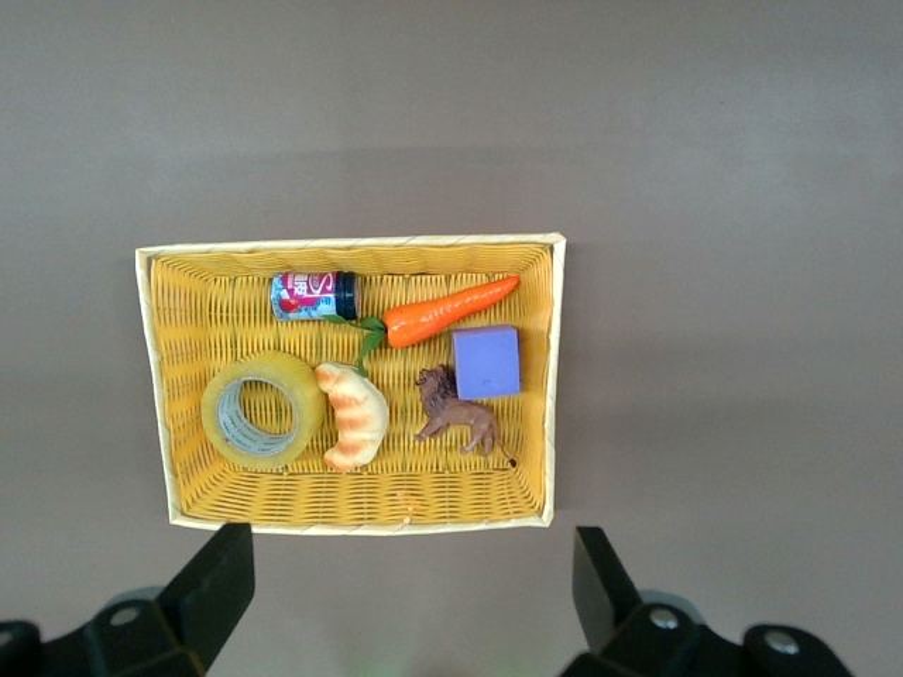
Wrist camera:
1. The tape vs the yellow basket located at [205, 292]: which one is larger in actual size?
The yellow basket.
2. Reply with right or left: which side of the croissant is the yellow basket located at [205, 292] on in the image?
Left.
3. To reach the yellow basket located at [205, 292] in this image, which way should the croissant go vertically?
Up.
